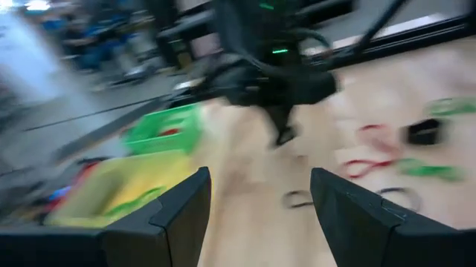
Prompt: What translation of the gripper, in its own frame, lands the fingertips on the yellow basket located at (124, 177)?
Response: Left 229 mm; down 173 mm; forward 300 mm

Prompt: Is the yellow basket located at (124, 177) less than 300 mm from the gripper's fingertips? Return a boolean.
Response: False

